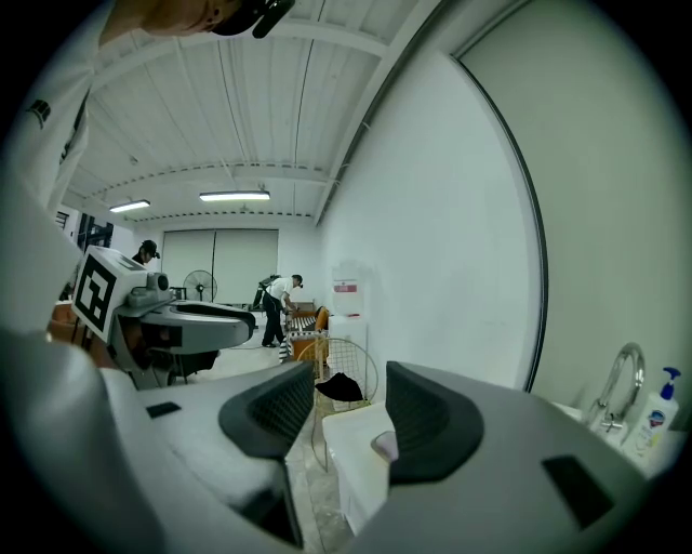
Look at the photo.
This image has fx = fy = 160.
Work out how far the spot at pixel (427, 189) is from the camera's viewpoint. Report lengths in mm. Its depth is about 704 millimetres.
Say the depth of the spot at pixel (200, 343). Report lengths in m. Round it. Somewhere near 0.11 metres.
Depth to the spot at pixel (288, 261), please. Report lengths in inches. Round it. Its depth is about 153 inches.
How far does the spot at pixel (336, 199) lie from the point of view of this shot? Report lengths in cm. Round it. 256 centimetres or so.
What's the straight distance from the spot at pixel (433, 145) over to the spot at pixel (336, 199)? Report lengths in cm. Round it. Around 214 centimetres, point to point.
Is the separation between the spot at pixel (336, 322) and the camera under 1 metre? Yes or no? No
